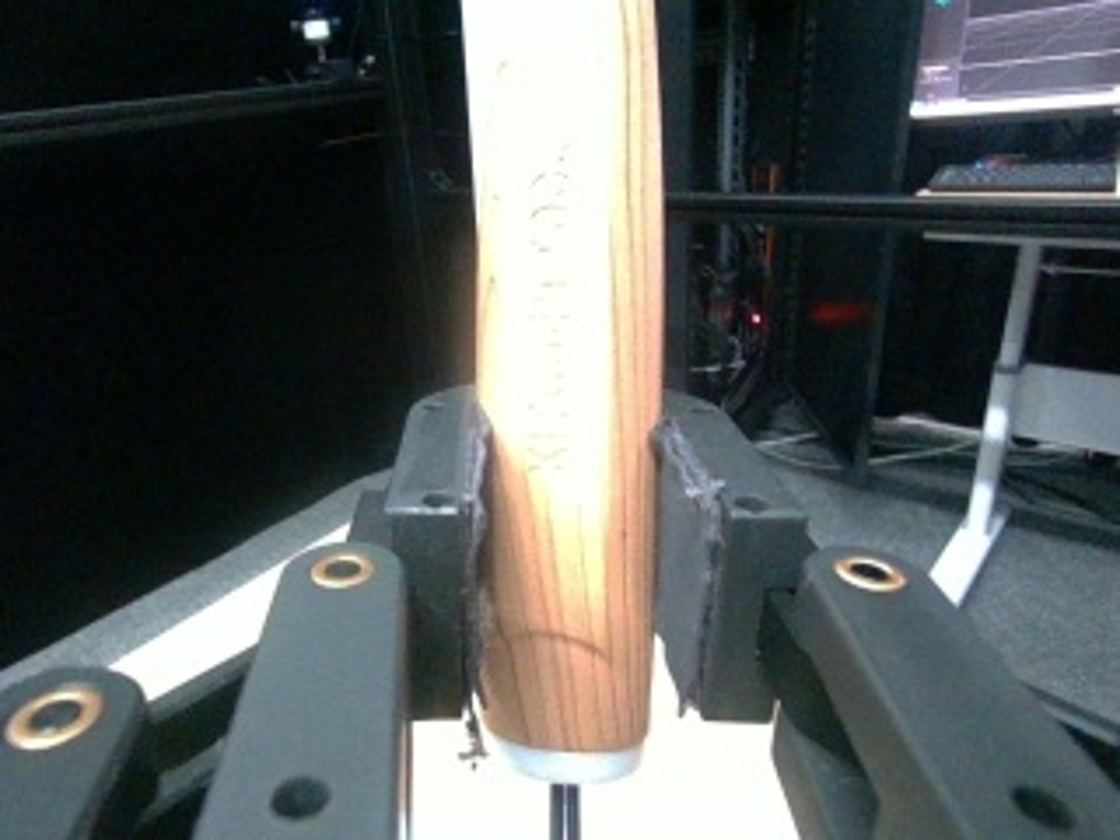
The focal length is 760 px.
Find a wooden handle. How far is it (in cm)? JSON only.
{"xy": [568, 264], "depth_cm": 8.9}
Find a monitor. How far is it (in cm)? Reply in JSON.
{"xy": [1076, 54], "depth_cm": 121.4}
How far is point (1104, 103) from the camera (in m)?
1.20
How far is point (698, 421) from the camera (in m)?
0.10
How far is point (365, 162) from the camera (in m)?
1.48
